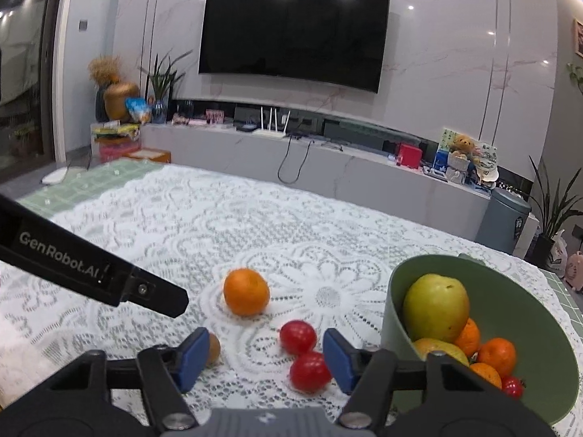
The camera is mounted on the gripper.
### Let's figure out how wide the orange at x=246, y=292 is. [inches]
Around 1.6 in

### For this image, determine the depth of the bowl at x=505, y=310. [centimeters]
Around 24.0 cm

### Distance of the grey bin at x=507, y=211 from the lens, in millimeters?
Around 1159 mm

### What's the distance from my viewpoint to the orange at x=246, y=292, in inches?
Around 10.6 in

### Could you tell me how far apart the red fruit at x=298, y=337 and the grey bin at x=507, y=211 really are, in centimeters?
Around 152.8 cm

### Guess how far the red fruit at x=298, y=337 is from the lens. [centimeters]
Around 24.2 cm

